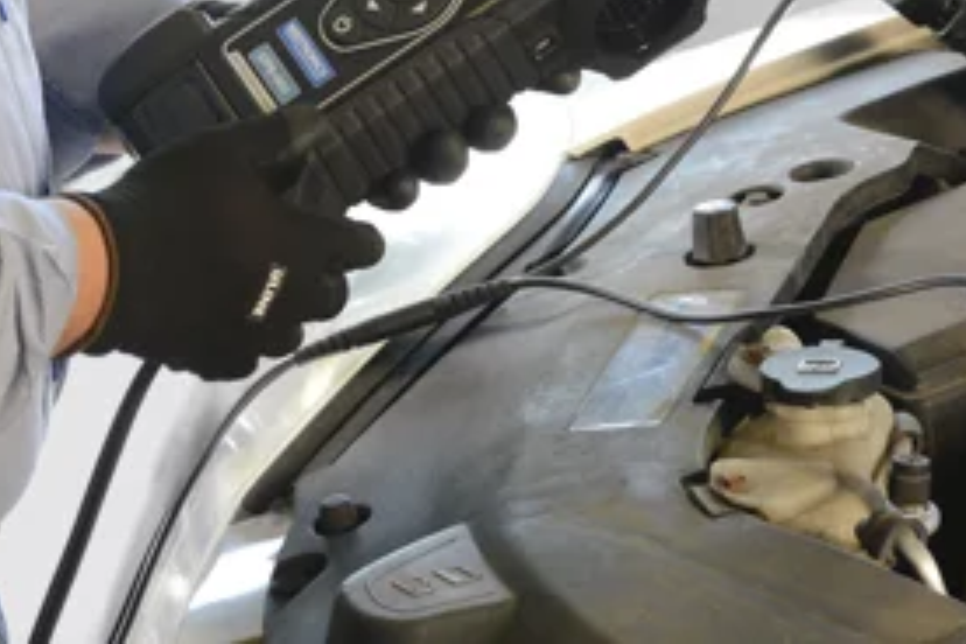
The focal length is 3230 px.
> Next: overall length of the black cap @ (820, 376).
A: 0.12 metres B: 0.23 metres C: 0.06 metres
C
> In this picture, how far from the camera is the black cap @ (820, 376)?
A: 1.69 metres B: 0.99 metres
A
